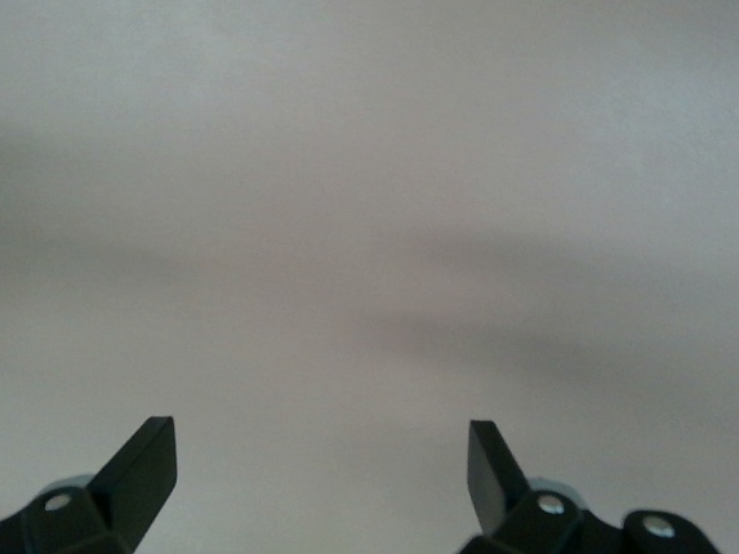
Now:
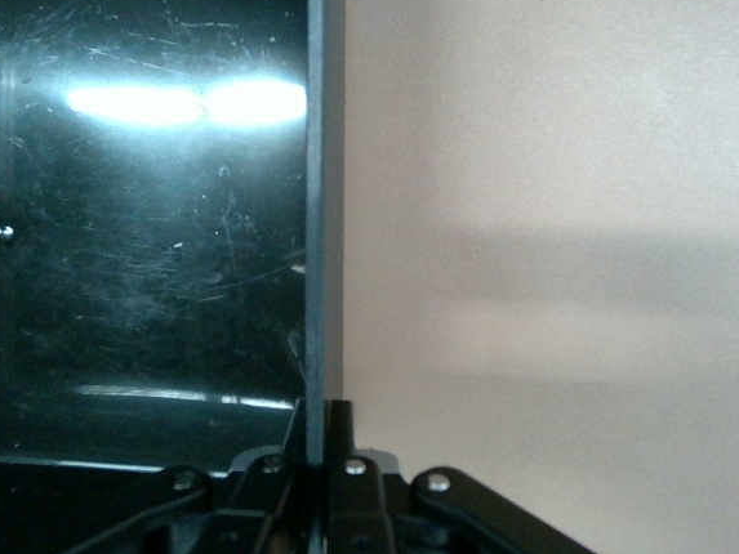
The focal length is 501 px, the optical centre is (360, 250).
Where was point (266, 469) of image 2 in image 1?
on the gripper
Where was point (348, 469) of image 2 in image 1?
on the gripper
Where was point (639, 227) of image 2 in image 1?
[624, 220]
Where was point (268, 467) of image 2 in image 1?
on the gripper
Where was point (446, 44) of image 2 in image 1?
[551, 127]
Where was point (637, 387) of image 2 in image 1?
[613, 295]
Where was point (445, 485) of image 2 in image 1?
on the gripper
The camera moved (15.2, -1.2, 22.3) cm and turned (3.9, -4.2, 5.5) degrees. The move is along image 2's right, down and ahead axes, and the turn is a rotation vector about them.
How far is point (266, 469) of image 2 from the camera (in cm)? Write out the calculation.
Match in image 1: it moves with the camera, so can't triangulate
Depth by eye ~ 11.6 cm
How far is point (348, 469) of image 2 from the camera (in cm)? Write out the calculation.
Match in image 1: it moves with the camera, so can't triangulate
Depth by eye ~ 11.7 cm
